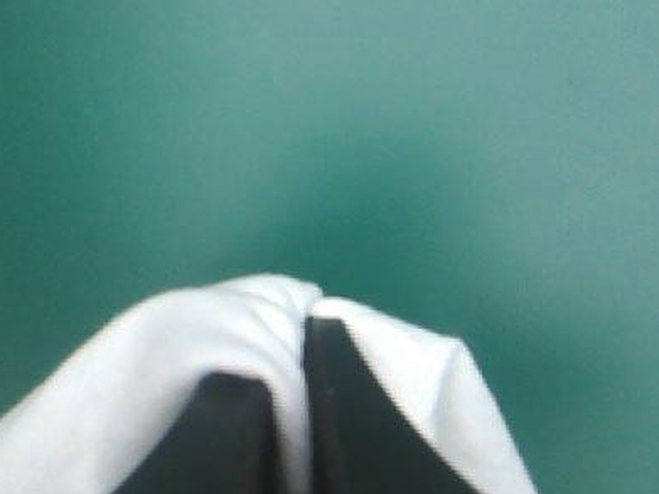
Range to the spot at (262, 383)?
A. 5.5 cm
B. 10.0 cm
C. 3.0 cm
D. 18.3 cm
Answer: B.
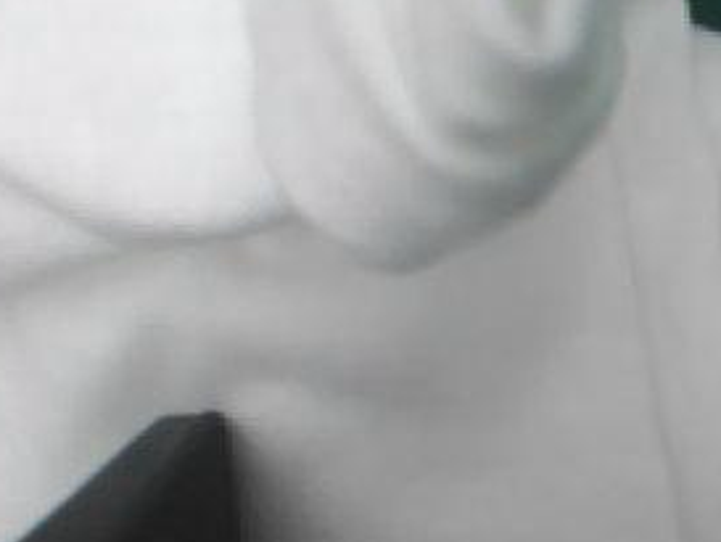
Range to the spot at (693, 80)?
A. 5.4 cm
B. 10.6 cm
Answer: B.
